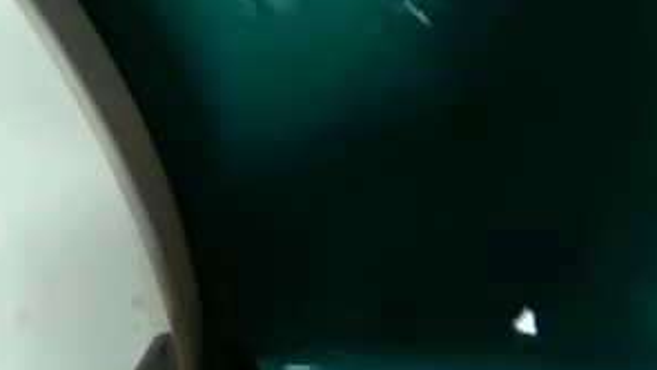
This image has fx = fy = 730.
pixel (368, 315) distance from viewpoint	10.5 centimeters.
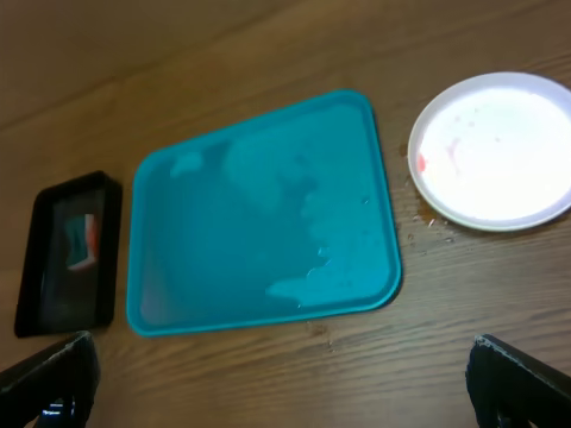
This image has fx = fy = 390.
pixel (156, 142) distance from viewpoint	69.2 centimeters.
